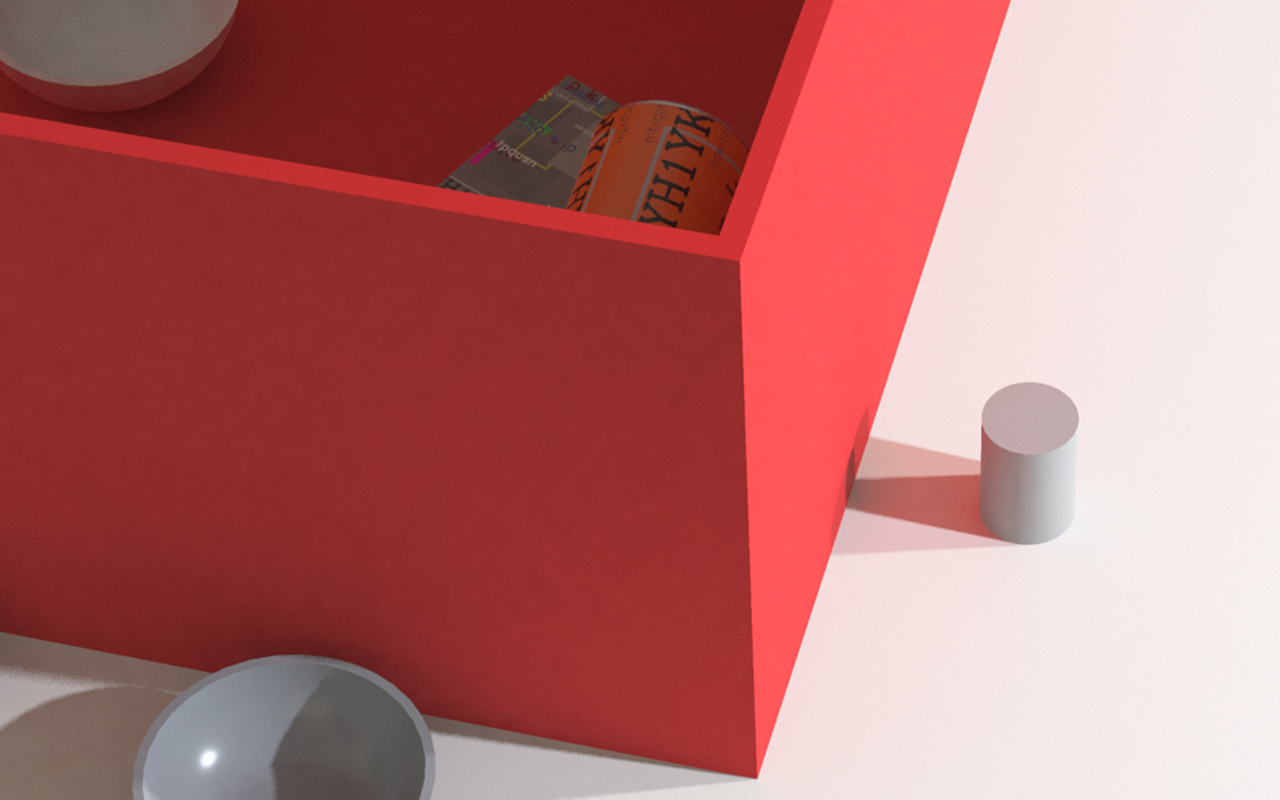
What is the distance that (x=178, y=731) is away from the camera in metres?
1.447

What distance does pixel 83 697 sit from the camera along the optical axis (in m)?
1.484

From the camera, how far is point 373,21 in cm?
167.2

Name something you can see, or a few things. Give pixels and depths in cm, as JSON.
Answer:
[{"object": "cylinder", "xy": [1028, 463], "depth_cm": 148.2}]

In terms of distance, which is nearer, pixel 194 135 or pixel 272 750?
pixel 272 750

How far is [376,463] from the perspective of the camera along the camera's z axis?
1.393 meters

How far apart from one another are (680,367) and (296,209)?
11.1cm

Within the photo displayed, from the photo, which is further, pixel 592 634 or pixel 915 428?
pixel 915 428

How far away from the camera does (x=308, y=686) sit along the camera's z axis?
1458mm

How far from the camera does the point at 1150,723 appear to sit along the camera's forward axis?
57.56 inches

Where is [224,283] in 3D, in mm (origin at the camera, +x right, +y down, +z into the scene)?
(-113, -32, 1353)

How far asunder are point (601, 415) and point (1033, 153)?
1.037ft

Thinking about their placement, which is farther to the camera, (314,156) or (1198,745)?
(314,156)

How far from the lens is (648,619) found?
4.632 ft

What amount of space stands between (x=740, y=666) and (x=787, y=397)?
8.2 centimetres

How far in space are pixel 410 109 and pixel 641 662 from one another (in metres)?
0.286

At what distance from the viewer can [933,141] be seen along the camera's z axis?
156.4 cm

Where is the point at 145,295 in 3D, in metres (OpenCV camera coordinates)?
(-0.136, -0.029, 1.366)
